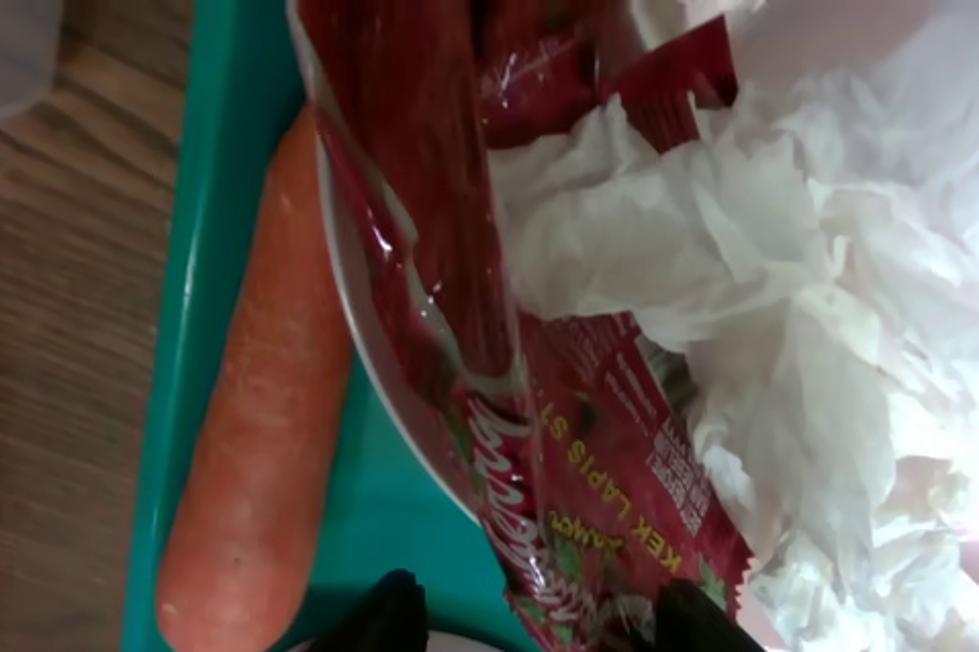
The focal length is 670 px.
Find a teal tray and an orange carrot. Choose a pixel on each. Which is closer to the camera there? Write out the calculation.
Teal tray: at (397, 528), depth ~ 15.9 cm
Orange carrot: at (242, 544), depth ~ 12.7 cm
Comparison: 12.7 < 15.9
Answer: orange carrot
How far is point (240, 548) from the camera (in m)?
0.127
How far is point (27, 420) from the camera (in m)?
0.151
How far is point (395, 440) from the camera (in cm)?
14.4
